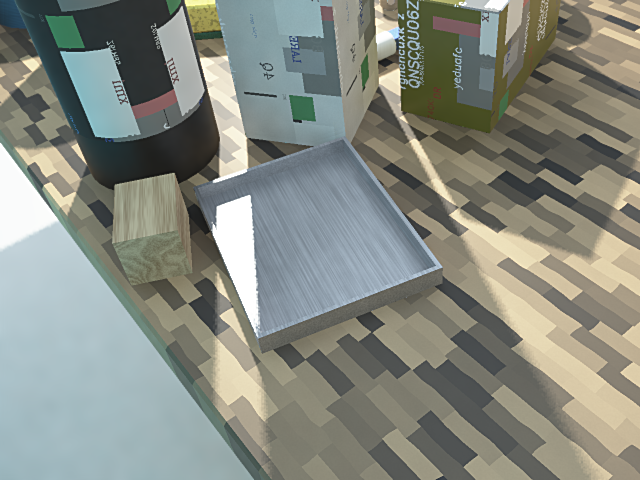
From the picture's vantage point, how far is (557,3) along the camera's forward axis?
482 millimetres

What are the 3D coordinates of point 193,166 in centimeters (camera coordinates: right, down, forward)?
(-7.9, -4.6, 44.0)

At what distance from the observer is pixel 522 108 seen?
456mm

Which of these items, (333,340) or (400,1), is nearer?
(333,340)

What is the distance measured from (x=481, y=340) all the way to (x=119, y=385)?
96.6 cm

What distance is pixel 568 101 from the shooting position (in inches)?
17.94

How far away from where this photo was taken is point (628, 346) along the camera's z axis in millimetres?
322

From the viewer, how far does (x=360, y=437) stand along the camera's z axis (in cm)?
30.4

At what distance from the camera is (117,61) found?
0.374 meters

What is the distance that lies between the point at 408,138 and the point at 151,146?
0.522 ft

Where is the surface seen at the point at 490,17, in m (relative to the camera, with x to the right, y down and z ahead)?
(0.094, -0.122, 0.387)

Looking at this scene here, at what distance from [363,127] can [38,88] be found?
0.261 metres

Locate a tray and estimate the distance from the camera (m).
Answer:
[313, 242], 0.386 m

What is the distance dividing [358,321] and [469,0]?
19.3 cm

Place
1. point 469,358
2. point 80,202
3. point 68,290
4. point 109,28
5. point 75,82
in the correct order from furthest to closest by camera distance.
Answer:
1. point 68,290
2. point 80,202
3. point 75,82
4. point 109,28
5. point 469,358

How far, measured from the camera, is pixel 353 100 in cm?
43.9

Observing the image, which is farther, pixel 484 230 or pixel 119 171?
pixel 119 171

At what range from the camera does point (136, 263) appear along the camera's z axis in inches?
14.64
